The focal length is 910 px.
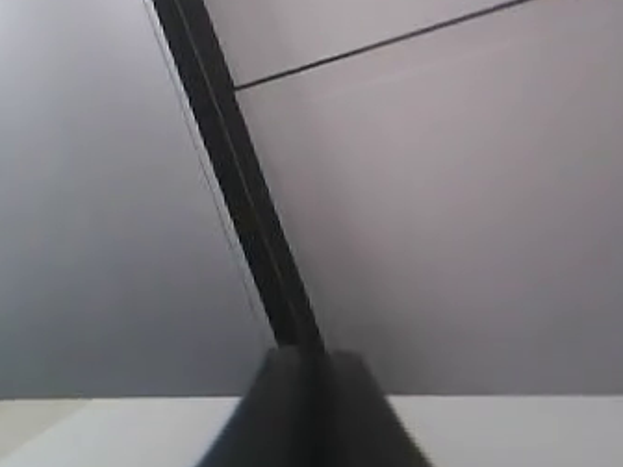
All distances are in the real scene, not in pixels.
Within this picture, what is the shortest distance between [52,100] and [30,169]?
188mm

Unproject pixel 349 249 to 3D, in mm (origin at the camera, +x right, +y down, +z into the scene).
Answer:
(65, 27, 1576)

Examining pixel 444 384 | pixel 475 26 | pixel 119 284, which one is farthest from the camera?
pixel 119 284

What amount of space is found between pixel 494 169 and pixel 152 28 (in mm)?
644

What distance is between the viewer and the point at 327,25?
4.625 ft

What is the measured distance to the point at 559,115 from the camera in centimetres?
127.4

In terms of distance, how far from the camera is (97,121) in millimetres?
1743

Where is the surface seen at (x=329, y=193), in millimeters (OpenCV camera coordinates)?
(30, -68, 1554)

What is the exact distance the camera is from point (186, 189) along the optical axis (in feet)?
5.578

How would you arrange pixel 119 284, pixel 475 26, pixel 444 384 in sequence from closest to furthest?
pixel 475 26, pixel 444 384, pixel 119 284

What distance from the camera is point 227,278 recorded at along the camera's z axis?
173.2 centimetres

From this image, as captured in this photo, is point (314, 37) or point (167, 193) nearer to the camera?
point (314, 37)

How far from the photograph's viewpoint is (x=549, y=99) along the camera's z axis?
127.1 cm

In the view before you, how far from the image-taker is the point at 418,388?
5.322 feet

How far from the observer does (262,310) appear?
169.5 cm

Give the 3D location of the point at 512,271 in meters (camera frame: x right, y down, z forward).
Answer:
(0.309, 0.058, 1.411)

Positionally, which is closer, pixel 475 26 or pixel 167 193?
pixel 475 26

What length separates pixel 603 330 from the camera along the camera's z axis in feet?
4.492

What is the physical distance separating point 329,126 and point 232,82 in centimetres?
19.3

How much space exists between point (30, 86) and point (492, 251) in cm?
97.1

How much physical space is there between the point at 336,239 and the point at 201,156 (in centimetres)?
28.6

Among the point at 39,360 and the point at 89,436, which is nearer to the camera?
the point at 89,436

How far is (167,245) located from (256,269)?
0.726ft
